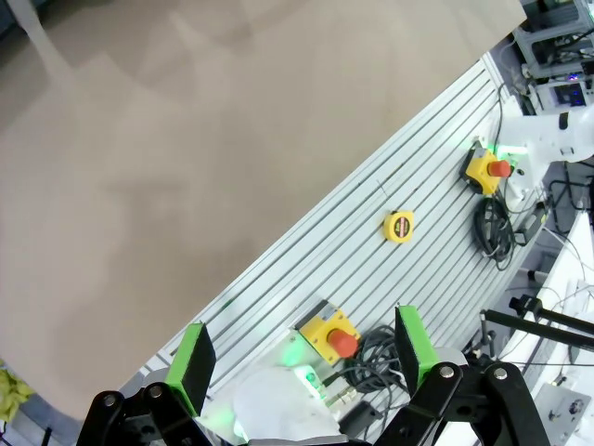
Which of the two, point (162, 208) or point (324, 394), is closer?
point (162, 208)

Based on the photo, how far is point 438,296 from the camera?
715mm

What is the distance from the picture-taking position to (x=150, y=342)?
0.348 metres

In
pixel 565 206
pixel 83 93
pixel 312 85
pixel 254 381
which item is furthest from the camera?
pixel 565 206

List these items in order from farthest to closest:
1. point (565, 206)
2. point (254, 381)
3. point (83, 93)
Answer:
point (565, 206) → point (254, 381) → point (83, 93)

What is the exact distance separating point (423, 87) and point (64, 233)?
0.519 metres

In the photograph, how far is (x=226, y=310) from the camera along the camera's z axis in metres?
0.525

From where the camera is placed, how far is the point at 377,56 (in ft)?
1.395

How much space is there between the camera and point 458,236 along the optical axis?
2.359ft

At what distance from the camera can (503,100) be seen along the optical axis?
740 mm

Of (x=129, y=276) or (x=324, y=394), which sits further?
(x=324, y=394)

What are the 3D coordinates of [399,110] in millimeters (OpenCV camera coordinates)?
(142, -169, 448)

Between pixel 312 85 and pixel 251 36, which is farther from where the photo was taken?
pixel 312 85

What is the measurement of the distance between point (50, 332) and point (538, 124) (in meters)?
0.966

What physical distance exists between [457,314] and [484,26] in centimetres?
65.8

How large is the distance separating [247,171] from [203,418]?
0.432 m

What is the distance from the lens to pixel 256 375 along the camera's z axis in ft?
1.730

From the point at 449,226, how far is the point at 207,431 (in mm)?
647

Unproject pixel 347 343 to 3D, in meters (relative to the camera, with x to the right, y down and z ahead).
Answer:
(0.074, 0.178, 0.502)

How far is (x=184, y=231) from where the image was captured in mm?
353

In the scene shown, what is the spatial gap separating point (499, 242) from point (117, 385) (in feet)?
2.694

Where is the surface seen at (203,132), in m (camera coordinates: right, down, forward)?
(-0.105, -0.105, 0.349)

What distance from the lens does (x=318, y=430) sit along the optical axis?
409 millimetres
